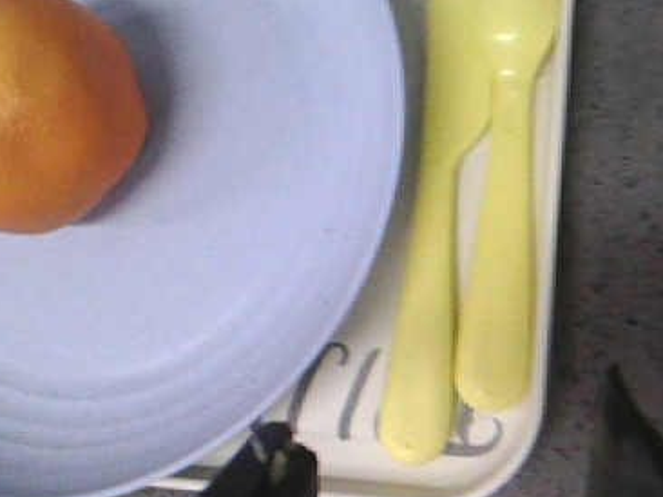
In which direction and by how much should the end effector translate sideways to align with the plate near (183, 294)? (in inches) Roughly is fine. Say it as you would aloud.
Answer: left by three inches
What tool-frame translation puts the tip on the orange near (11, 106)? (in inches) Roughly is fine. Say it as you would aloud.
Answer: left by five inches, up by one inch and forward by six inches
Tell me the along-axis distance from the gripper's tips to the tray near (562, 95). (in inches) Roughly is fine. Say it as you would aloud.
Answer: seven inches
